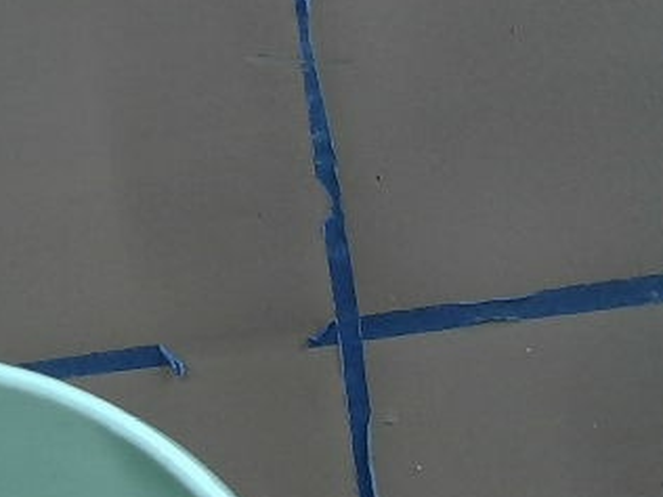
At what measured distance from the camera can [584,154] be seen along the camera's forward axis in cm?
35.4

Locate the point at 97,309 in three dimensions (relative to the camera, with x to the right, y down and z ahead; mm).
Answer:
(-107, 28, 438)

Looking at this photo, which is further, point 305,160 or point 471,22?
point 305,160

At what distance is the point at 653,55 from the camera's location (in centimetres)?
34.7

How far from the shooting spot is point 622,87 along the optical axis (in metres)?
0.350

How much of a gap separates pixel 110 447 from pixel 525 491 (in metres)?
0.219

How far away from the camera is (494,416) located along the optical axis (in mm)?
364

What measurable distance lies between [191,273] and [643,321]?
0.604ft

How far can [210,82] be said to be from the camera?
41.8 centimetres

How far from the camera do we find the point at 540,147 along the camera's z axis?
1.184 ft

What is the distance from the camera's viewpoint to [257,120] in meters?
0.408

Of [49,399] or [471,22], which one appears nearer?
[49,399]

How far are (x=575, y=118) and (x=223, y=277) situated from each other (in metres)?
0.156

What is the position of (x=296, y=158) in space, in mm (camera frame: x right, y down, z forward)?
(-14, -37, 400)

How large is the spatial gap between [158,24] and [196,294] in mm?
122

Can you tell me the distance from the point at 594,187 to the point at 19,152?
0.876 feet

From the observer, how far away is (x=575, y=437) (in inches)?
13.87

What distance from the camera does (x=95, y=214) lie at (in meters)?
0.440

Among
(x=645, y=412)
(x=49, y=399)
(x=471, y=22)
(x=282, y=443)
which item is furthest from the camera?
(x=282, y=443)

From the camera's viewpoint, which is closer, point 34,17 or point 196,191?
point 196,191

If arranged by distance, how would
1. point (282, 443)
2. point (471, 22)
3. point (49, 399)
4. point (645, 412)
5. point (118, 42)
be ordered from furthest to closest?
point (118, 42) > point (282, 443) > point (471, 22) > point (645, 412) > point (49, 399)

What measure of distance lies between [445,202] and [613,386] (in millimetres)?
90

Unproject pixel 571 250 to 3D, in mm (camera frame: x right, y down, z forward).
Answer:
(86, 1, 355)
